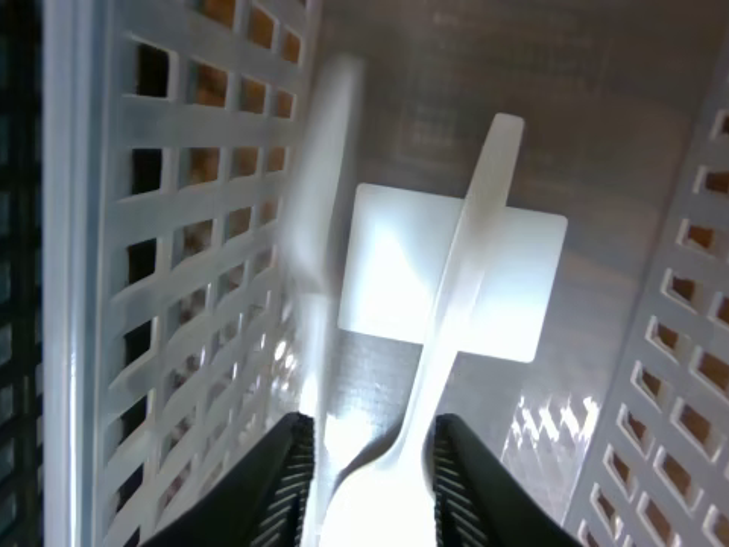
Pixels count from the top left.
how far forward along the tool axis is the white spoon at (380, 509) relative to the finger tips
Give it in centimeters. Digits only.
4.5
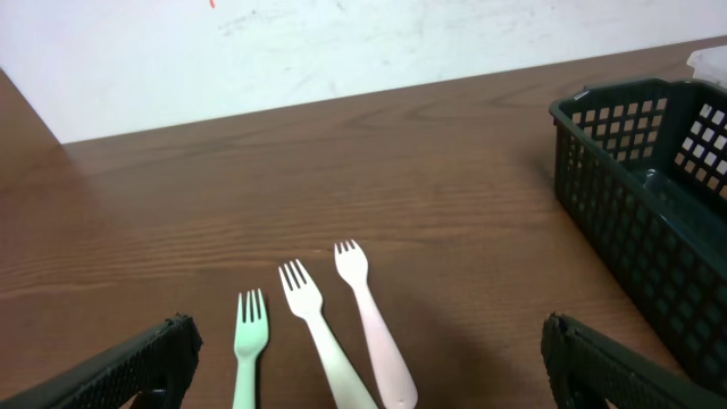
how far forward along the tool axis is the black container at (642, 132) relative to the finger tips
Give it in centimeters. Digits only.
24.9
